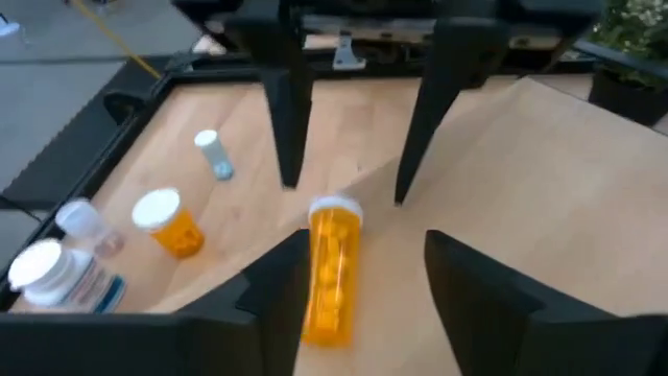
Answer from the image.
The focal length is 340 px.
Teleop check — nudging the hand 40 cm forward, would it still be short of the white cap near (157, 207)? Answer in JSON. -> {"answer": false}
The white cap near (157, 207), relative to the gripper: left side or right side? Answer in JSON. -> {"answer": "left"}
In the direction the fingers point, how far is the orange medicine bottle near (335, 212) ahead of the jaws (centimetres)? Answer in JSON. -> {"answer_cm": 4.9}
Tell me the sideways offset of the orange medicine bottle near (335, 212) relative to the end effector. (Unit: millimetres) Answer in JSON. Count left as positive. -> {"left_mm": 11}
